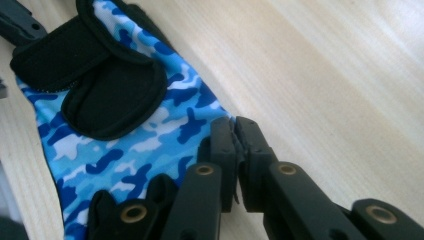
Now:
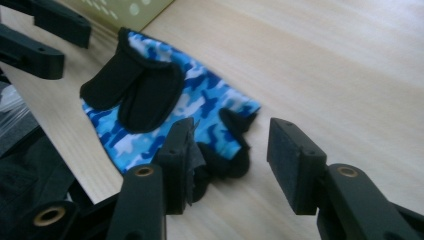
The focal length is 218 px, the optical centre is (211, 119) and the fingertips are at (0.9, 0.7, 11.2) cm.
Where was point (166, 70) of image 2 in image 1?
[143, 67]
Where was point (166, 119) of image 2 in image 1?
[131, 131]
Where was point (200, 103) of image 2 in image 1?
[181, 122]
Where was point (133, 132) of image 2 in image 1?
[81, 134]
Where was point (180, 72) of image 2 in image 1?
[163, 77]
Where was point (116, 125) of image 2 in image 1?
[57, 117]
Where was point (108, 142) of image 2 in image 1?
[47, 137]
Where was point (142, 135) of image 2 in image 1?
[93, 141]
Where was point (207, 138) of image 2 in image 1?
[176, 172]
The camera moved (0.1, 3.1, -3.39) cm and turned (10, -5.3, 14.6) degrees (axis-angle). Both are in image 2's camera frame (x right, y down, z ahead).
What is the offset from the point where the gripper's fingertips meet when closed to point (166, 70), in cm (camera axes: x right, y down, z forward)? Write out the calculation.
Same point in image 1: (143, 67)
Lens distortion: small
Without the rotation = (143, 67) rotated by (-10, 5.3, -14.6) degrees = (160, 122)
Shift in y = 122 − 70 = 52 px
Pixels from centre = 122 − 119 = 3 px
Depth = (focal length × move down − pixels from centre × move ahead) / shift = (218 × 3.1 − 3 × (-3.39)) / 52 = (675.8 − (-10.17)) / 52 = 685.97 / 52 = 13.2 cm
Right of the camera = (x − centre x) × depth / focal length = (166 − 211) × 13.2 / 218 = -2.7 cm
Down from the camera = (y − centre y) × depth / focal length = (70 − 119) × 13.2 / 218 = -3.0 cm
Offset = (right, down, depth) − fingertips = (-2.7, -3.0, 13.2) − (0.9, 0.7, 11.2) = (-3.6, -3.7, 2.0) cm
Is that point where the fingertips would close? no
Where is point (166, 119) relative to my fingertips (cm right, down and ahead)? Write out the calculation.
Same point in image 1: (131, 131)
Lens distortion: small
Without the rotation = (131, 131) rotated by (-10, 5.3, -14.6) degrees = (161, 186)
Shift in y = 186 − 119 = 67 px
Pixels from centre = 186 − 119 = 67 px
Depth = (focal length × move down − pixels from centre × move ahead) / shift = (218 × 3.1 − 67 × (-3.39)) / 67 = (675.8 − (-227.13)) / 67 = 902.93 / 67 = 13.5 cm
Right of the camera = (x − centre x) × depth / focal length = (166 − 211) × 13.5 / 218 = -2.8 cm
Down from the camera = (y − centre y) × depth / focal length = (119 − 119) × 13.5 / 218 = 0.0 cm
Offset = (right, down, depth) − fingertips = (-2.8, 0.0, 13.5) − (0.9, 0.7, 11.2) = (-3.7, -0.7, 2.3) cm
Is that point where the fingertips would close? no
